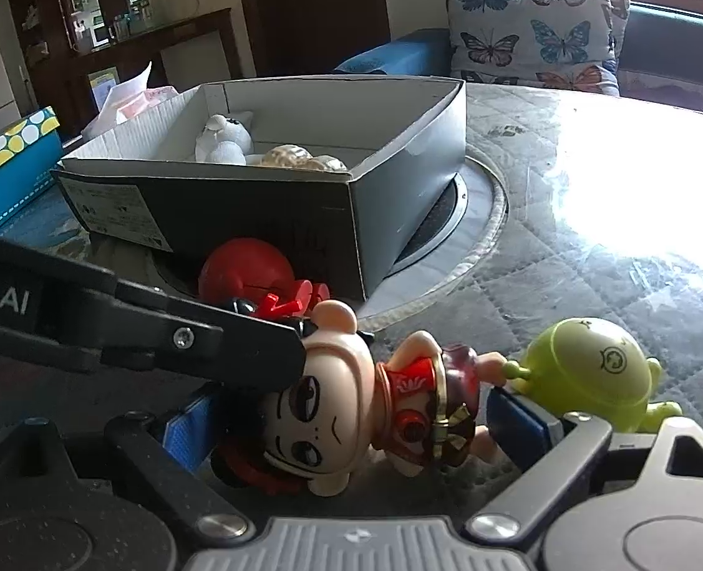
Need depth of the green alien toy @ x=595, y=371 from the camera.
~0.126 m
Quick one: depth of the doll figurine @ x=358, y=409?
~0.122 m
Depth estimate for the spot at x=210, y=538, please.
~0.053 m
